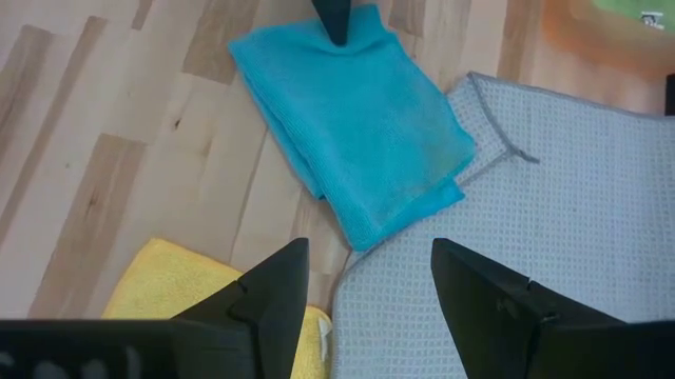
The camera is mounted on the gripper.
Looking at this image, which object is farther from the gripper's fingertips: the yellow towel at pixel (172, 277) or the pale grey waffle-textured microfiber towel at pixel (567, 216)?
The pale grey waffle-textured microfiber towel.
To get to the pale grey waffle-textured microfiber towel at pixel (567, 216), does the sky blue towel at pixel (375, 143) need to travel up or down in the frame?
Down.
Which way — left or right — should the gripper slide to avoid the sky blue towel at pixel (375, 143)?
Left.
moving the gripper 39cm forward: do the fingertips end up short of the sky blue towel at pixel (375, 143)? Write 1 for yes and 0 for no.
0
